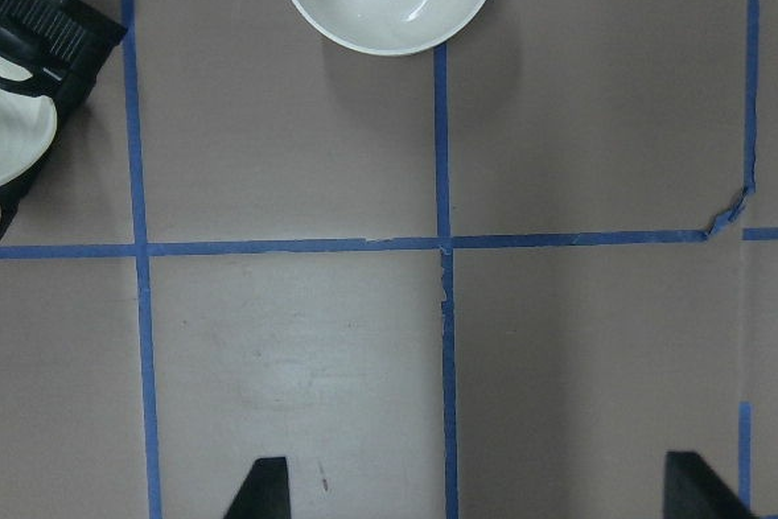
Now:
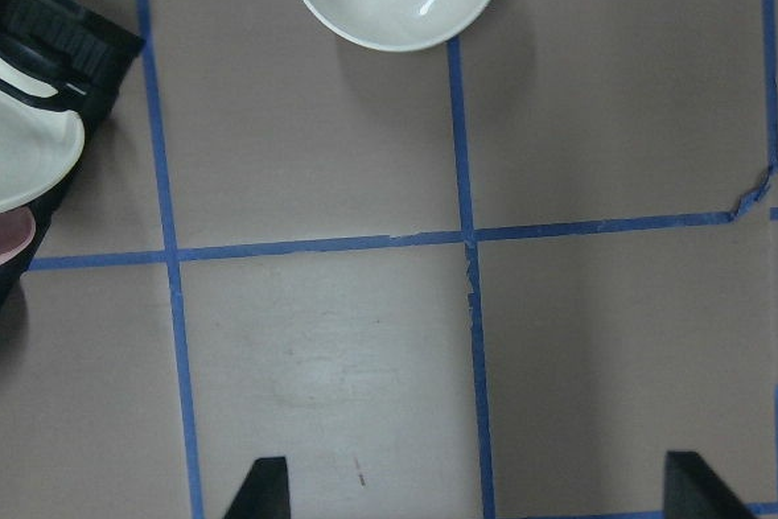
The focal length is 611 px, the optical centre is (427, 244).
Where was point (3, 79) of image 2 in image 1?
out of view
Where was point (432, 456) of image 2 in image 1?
[394, 462]
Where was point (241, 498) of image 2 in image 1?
on the gripper
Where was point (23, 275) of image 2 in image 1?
out of view
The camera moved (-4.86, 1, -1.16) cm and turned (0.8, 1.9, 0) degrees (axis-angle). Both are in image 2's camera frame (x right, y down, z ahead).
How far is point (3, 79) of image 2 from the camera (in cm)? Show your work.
Match in image 1: out of view, so can't triangulate
Estimated depth ≈ 44.4 cm
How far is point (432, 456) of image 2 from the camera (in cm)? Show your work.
Match in image 1: (394, 462)
Lens distortion: small
With the camera's turn undone = (394, 462) rotated by (-0.8, -1.9, 0) degrees = (373, 472)
Shift in x = 373 − 432 = -59 px
Pixels from centre = 373 − 427 = -54 px
Depth = (focal length × move right − pixels from centre × move ahead) / shift = (611 × (-4.86) − (-54) × (-1.16)) / (-59) = (-2969.46 − 62.64) / (-59) = -3032.1 / (-59) = 51.4 cm
